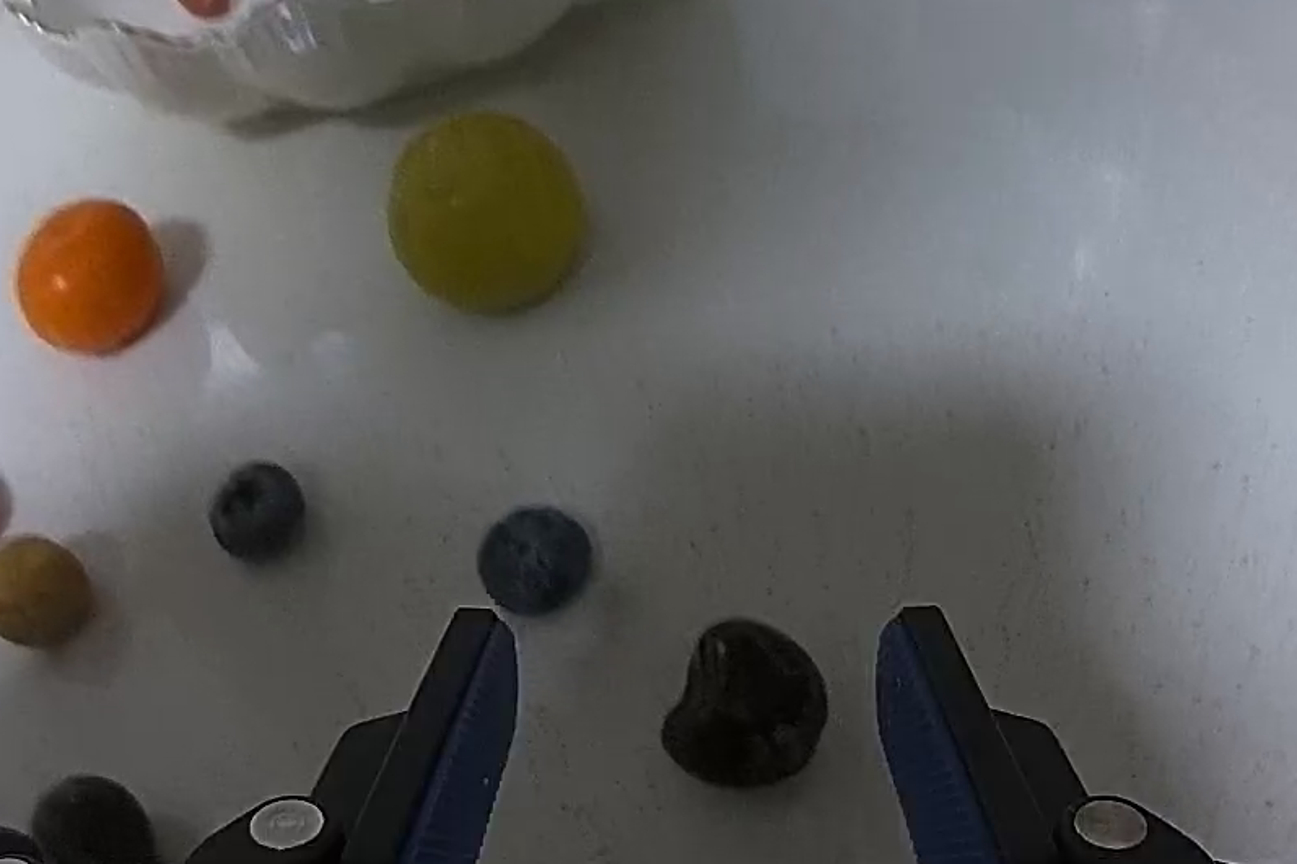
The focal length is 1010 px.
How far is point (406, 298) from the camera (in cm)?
25.5
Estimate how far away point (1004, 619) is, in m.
0.188
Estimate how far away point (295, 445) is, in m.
0.227
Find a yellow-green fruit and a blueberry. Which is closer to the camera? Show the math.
Yellow-green fruit: at (487, 218), depth ≈ 22.4 cm
Blueberry: at (532, 563), depth ≈ 18.9 cm
Depths: 18.9 < 22.4
Closer to the camera: blueberry
